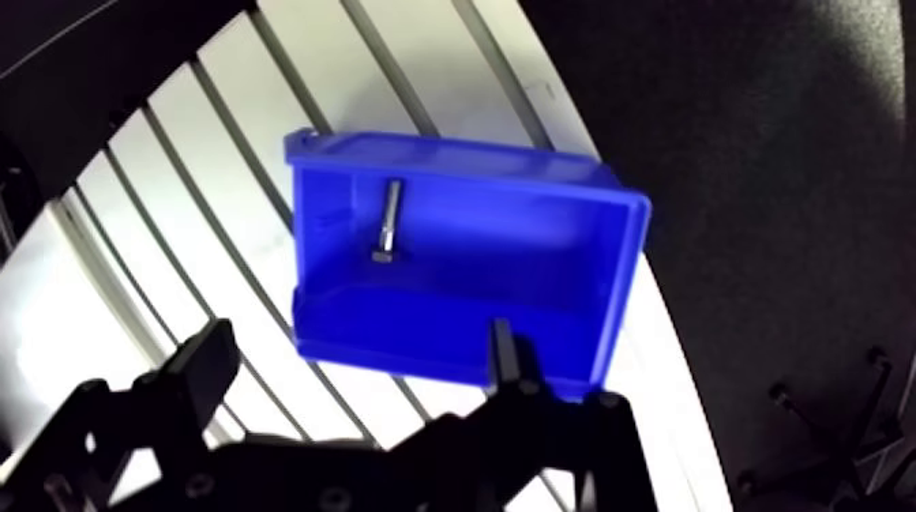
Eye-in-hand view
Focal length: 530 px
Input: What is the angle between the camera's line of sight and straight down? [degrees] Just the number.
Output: 24
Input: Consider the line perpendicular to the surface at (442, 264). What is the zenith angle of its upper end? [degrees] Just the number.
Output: 10
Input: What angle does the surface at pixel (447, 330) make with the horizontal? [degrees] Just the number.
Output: 85
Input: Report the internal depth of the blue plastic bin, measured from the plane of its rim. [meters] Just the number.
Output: 0.070
